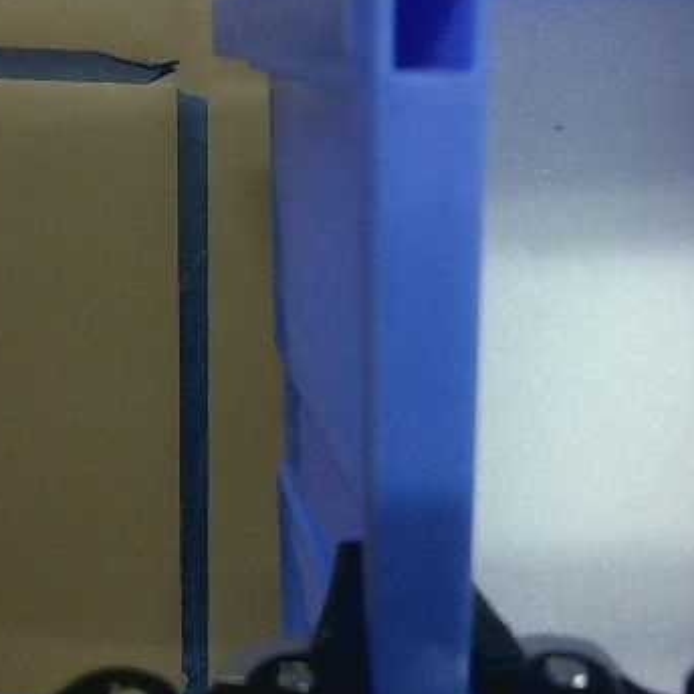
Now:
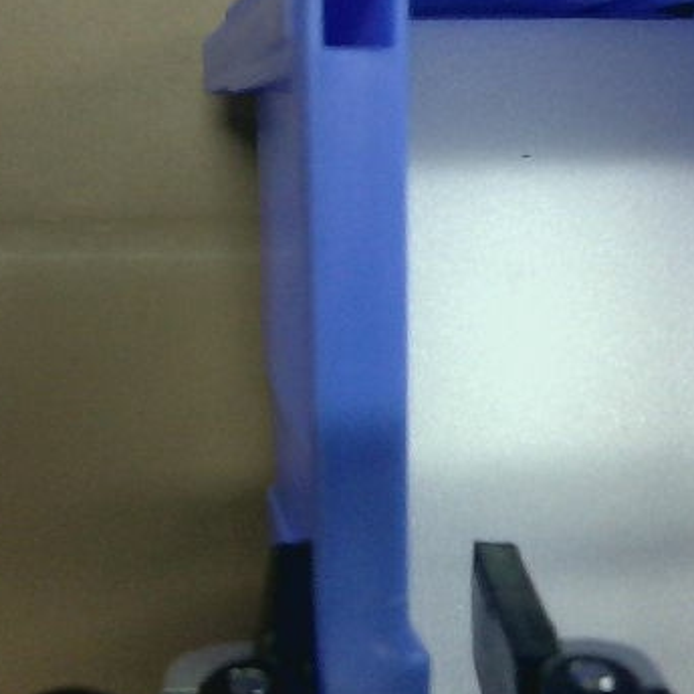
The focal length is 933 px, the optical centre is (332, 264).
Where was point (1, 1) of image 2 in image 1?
out of view
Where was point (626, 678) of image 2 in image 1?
on the gripper
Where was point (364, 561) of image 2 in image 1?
moved
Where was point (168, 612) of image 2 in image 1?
out of view
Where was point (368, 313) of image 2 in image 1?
moved
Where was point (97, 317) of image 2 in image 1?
out of view
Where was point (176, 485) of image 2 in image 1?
out of view
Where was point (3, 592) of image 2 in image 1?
out of view
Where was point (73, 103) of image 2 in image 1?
out of view
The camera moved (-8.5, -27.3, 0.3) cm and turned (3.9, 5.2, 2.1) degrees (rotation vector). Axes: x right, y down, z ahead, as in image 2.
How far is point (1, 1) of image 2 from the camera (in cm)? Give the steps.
Match in image 1: out of view, so can't triangulate
Estimated depth ~ 24.1 cm
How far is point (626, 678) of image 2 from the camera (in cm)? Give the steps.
Match in image 1: it moves with the camera, so can't triangulate
Estimated depth ~ 11.2 cm
